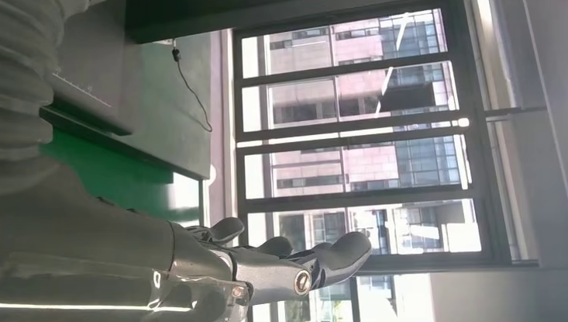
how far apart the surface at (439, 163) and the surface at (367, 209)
0.61 m
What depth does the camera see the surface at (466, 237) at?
2.23 m
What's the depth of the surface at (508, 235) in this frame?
2.13 m
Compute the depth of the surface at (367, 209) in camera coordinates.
2.46 m
